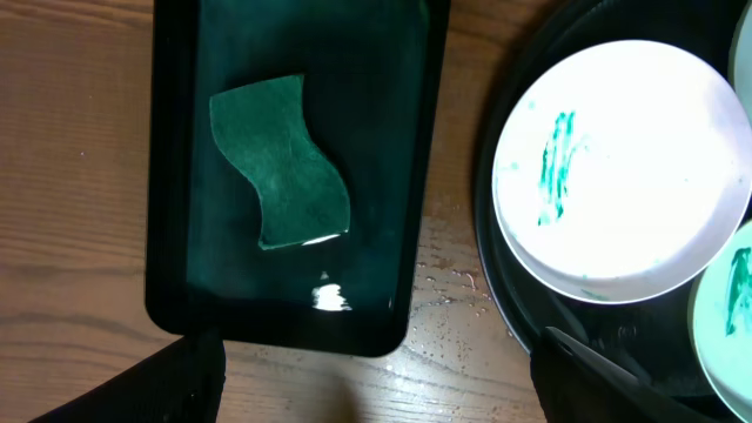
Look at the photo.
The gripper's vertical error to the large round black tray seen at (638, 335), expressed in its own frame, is 15.1 centimetres down.
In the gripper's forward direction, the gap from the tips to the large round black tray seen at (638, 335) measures 16.0 centimetres.
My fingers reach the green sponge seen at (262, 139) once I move 8.0 centimetres left, 0.1 centimetres up and 18.9 centimetres forward.
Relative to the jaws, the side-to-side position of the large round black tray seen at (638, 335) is 21.0 centimetres right.
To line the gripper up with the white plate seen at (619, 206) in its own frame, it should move 18.5 centimetres right and 5.1 centimetres down.
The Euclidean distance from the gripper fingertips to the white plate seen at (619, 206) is 27.2 centimetres.
